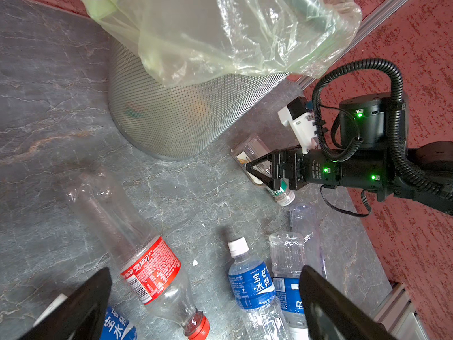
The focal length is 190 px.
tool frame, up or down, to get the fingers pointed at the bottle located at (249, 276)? down
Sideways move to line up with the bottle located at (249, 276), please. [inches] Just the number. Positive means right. +2.7
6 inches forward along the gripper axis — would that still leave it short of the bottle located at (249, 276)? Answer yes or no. No
